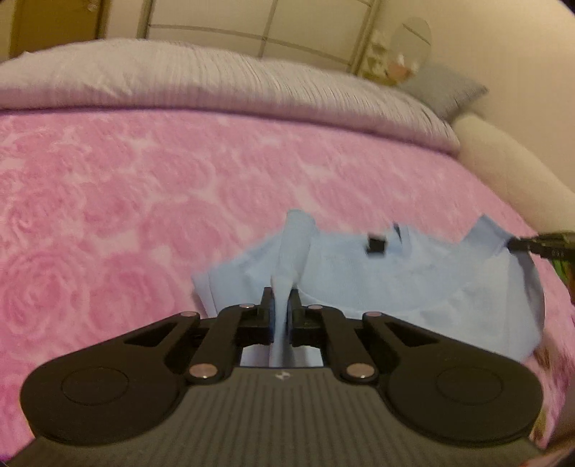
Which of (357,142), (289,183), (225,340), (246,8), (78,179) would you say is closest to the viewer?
(225,340)

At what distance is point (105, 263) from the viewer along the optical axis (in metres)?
0.221

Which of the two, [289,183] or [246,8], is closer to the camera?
[289,183]

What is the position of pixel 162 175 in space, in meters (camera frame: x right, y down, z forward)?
(-0.178, -0.080, 0.366)

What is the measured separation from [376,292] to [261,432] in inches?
10.30

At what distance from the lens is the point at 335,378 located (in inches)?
2.24

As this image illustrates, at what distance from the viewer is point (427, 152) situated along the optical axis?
0.969 meters

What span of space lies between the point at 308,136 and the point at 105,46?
0.774m

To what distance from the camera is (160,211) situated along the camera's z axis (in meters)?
0.305

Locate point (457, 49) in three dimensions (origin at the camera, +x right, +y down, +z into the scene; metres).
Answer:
(1.086, -1.106, 1.090)

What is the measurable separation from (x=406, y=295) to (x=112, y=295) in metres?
0.308

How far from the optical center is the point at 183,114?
58.0 centimetres

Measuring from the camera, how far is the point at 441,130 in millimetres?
977

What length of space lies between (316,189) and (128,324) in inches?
14.14

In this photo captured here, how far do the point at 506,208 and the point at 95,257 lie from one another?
1231 millimetres

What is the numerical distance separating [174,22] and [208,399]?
2.077m

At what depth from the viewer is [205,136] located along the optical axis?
504 millimetres

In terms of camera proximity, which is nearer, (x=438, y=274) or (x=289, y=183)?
(x=438, y=274)

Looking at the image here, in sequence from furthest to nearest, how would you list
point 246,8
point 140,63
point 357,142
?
point 246,8 > point 357,142 > point 140,63

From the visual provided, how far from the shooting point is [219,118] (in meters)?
0.599

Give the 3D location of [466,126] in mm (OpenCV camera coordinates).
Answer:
(916, -508, 1018)

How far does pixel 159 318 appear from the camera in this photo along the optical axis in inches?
7.81

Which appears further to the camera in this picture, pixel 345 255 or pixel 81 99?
pixel 81 99
